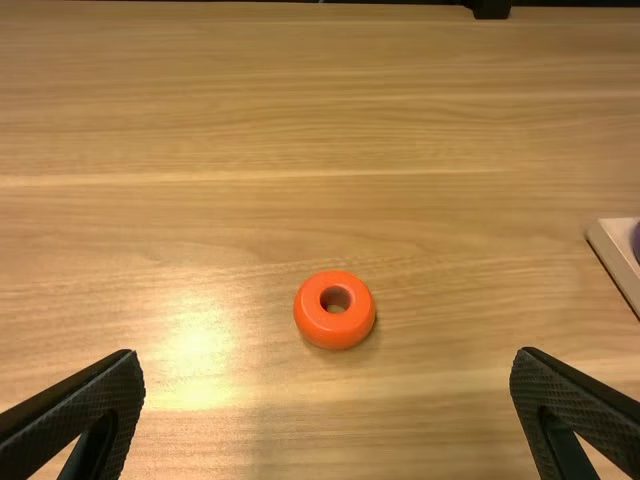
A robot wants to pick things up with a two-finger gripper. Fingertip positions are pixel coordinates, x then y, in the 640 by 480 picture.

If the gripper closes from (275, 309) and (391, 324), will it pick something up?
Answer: Yes

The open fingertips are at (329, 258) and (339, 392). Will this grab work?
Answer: Yes

